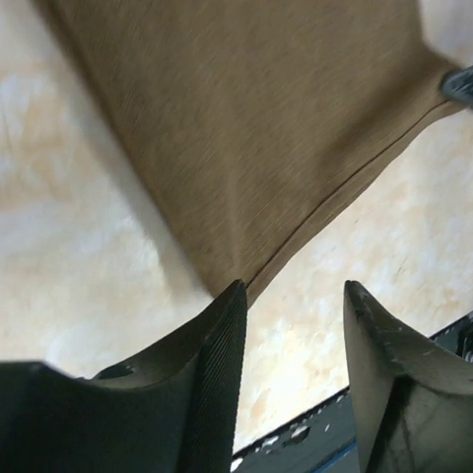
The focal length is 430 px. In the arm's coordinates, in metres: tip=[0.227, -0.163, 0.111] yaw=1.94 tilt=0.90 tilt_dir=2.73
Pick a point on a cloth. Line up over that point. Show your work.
Cloth: pixel (266, 98)
Going straight down, the gripper lands at: (172, 236)
Offset right in the image ≈ 0.059 m
Offset up in the image ≈ 0.068 m
Image right, in the arm's axes = (cos(yaw), sin(yaw)) = (cos(1.94), sin(1.94)) = (-0.361, 0.933)
Image up, in the arm's axes = (-sin(yaw), cos(yaw)) = (-0.933, -0.361)
Move = offset right * image right + offset up * image up = 0.059 * (-0.361, 0.933) + 0.068 * (-0.933, -0.361) = (-0.085, 0.030) m
New position = tip + move = (0.227, -0.163) + (-0.085, 0.030) = (0.142, -0.133) m
Distance to move = sqrt((-0.085)^2 + 0.030^2) = 0.090 m
Lined up before moving (within 0.02 m)? 0.090 >= 0.02, so no
